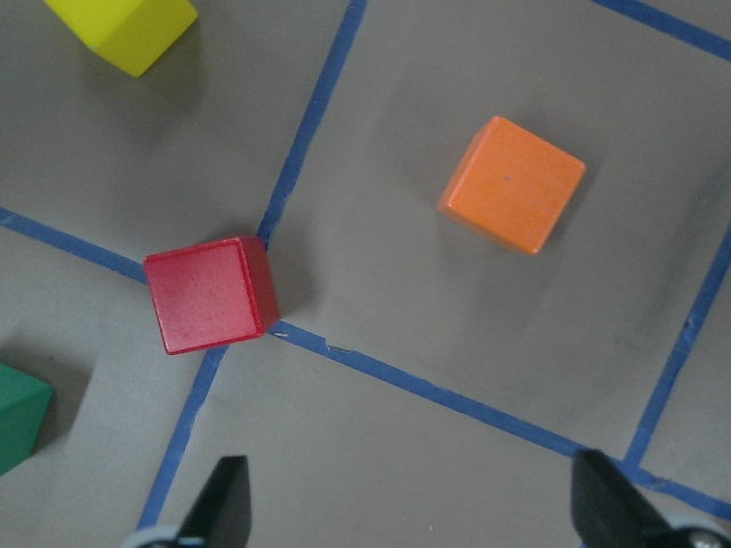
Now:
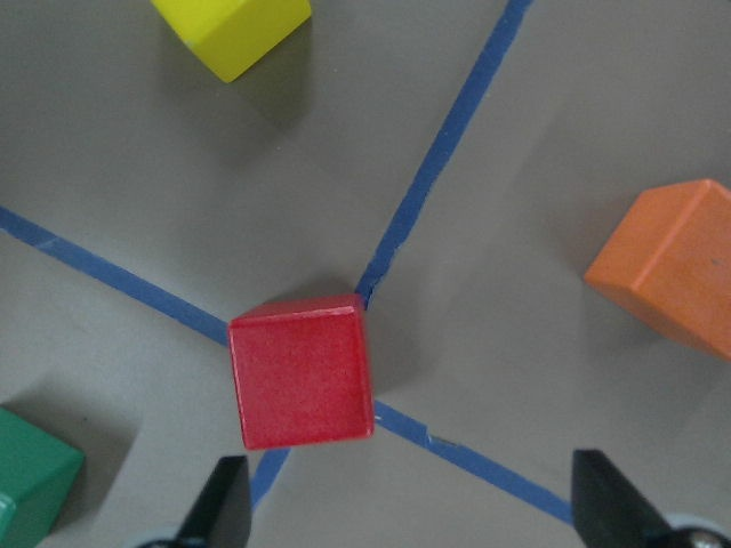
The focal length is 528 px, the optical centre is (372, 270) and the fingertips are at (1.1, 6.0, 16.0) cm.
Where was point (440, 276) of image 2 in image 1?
[323, 217]
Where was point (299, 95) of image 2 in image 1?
[196, 82]
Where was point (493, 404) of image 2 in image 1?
[377, 316]
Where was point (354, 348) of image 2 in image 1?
[242, 269]
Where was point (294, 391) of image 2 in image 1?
[198, 307]
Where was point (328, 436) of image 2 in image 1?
[227, 339]
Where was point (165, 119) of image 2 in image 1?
[89, 111]
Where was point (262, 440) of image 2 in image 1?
[178, 347]
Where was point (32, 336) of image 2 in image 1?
[2, 296]
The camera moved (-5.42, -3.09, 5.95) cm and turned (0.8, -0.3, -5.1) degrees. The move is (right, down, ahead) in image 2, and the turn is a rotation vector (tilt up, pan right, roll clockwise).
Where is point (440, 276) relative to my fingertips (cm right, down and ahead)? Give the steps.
In image 1: (323, 217)
Lens distortion: small
Corrected for the turn = (323, 217) rotated by (-0.8, 0.3, 5.1) degrees = (330, 220)
Parallax in x = 330 - 440 = -110 px
Pixels from centre = 330 - 372 = -42 px
Depth = (focal length * move right - pixels from centre * move ahead) / parallax = (528 * (-5.42) - (-42) * 5.95) / (-110) = (-2861.76 - (-249.9)) / (-110) = -2611.86 / (-110) = 23.7 cm
Right of the camera = (x - centre x) * depth / focal length = (440 - 372) * 23.7 / 528 = 3.1 cm
Down from the camera = (y - centre y) * depth / focal length = (276 - 270) * 23.7 / 528 = 0.3 cm
Offset = (right, down, depth) - fingertips = (3.1, 0.3, 23.7) - (1.1, 6.0, 16.0) = (2.0, -5.7, 7.7) cm
Would the fingertips close on that exact spot? no
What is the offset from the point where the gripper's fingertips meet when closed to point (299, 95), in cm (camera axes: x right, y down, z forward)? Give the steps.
In image 1: (196, 82)
Lens distortion: small
Corrected for the turn = (196, 82) rotated by (-0.8, 0.3, 5.1) degrees = (217, 76)
Parallax in x = 217 - 299 = -82 px
Pixels from centre = 217 - 372 = -155 px
Depth = (focal length * move right - pixels from centre * move ahead) / parallax = (528 * (-5.42) - (-155) * 5.95) / (-82) = (-2861.76 - (-922.25)) / (-82) = -1939.51 / (-82) = 23.7 cm
Right of the camera = (x - centre x) * depth / focal length = (299 - 372) * 23.7 / 528 = -3.3 cm
Down from the camera = (y - centre y) * depth / focal length = (95 - 270) * 23.7 / 528 = -7.9 cm
Offset = (right, down, depth) - fingertips = (-3.3, -7.9, 23.7) - (1.1, 6.0, 16.0) = (-4.4, -13.9, 7.7) cm
Would the fingertips close on that exact spot? no
